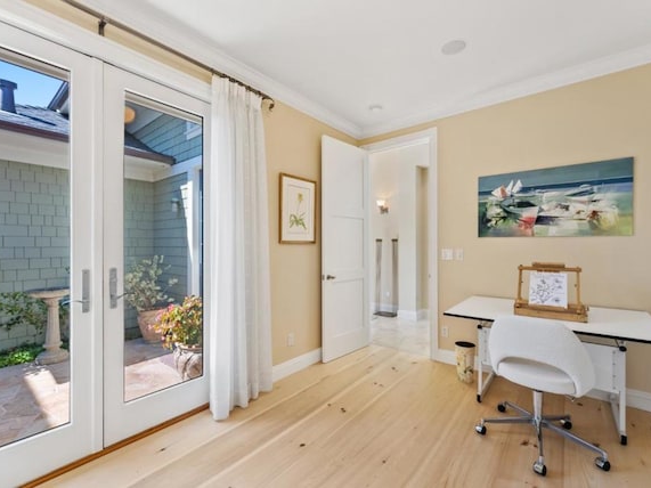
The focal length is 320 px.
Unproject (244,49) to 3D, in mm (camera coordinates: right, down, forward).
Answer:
(-602, -1458, 2449)

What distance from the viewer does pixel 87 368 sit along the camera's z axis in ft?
6.30

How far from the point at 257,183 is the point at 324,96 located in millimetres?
1223

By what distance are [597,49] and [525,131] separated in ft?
2.35

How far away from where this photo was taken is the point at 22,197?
1772mm

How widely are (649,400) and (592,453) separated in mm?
951

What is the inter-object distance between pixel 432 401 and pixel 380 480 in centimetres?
100

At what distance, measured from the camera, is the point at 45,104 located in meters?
1.83

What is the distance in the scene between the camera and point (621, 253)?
7.98 feet

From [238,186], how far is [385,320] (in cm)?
359

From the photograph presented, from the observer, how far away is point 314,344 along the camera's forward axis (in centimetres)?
340

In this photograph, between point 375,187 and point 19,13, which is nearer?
point 19,13

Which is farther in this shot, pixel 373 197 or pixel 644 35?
pixel 373 197

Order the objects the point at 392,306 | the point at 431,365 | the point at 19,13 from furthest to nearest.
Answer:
the point at 392,306 → the point at 431,365 → the point at 19,13

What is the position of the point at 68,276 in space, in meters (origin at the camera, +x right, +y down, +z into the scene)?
(-1.45, 0.18, 1.88)

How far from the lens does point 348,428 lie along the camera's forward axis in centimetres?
221

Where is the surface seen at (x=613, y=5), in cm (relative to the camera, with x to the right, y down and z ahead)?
(176, -145, 190)

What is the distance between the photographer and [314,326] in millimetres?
3402

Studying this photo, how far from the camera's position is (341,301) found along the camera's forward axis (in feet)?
11.8

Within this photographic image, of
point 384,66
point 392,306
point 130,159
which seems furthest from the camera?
point 392,306

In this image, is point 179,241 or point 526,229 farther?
point 526,229

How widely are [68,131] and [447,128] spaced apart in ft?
10.3

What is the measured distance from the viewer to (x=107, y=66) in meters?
1.97
